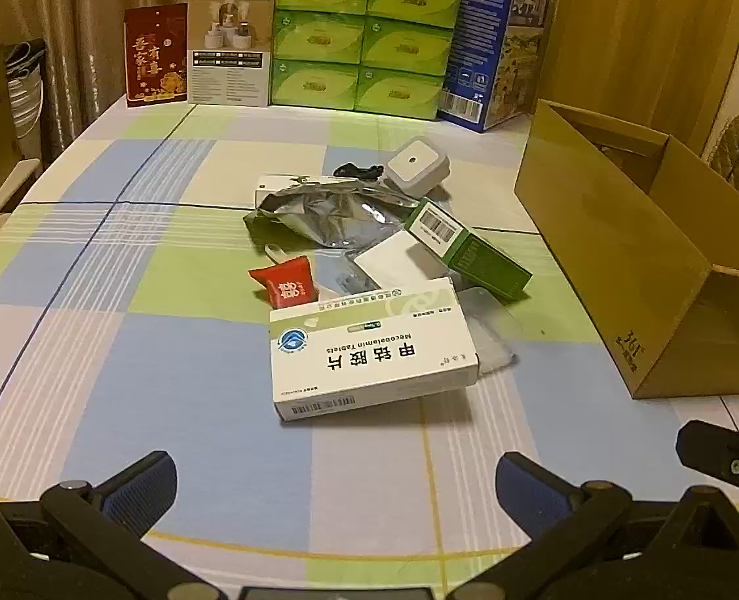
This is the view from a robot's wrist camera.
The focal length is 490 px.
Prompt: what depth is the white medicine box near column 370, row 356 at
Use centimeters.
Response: Around 28.4 centimeters.

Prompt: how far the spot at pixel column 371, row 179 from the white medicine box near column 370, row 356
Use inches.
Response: Around 10.5 inches.

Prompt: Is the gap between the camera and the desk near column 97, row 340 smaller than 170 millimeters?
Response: No.

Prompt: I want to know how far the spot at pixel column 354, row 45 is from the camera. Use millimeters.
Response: Around 657 millimeters.

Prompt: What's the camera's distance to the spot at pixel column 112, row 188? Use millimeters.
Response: Around 480 millimeters.

